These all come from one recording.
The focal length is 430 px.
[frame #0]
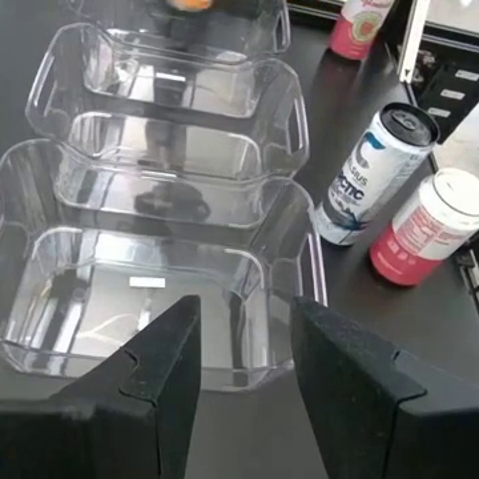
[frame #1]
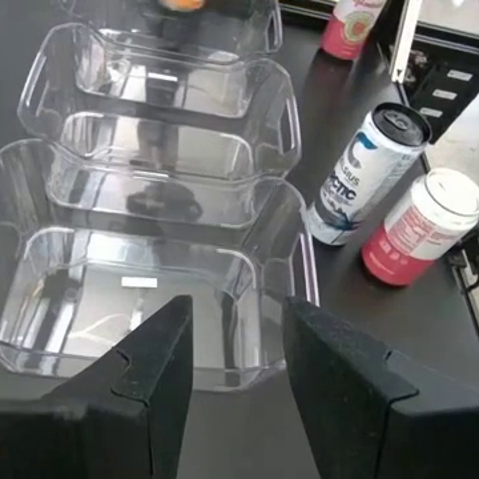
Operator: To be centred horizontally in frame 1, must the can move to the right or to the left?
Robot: left
